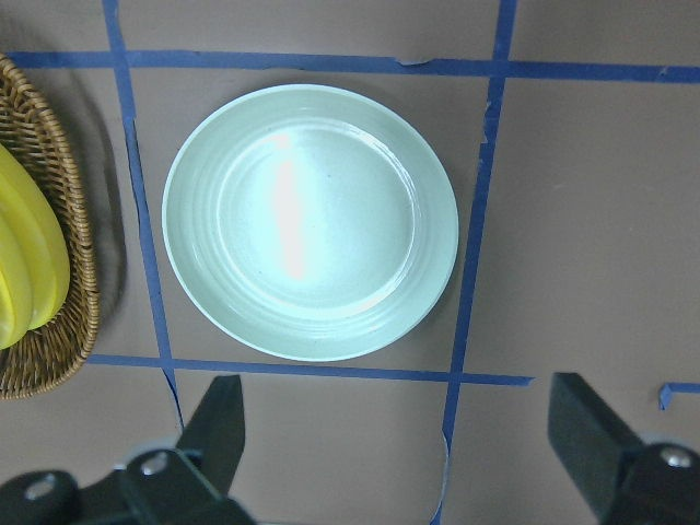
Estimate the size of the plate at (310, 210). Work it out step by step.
Real size ≈ 19.4 cm
Edge pixels: (162, 222), (456, 222)
Apparent size = 456 - 162 = 294 px
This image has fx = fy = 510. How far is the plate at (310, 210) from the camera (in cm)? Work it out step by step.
Distance from the camera = focal length · real size / apparent size = 510 · 19.4 / 294 = 33.7 cm
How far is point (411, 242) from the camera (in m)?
0.355
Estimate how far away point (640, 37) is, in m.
0.303
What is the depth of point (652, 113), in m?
0.320
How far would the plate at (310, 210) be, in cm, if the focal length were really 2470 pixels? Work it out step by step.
Distance from the camera = focal length · real size / apparent size = 2470 · 19.4 / 294 = 163.0 cm
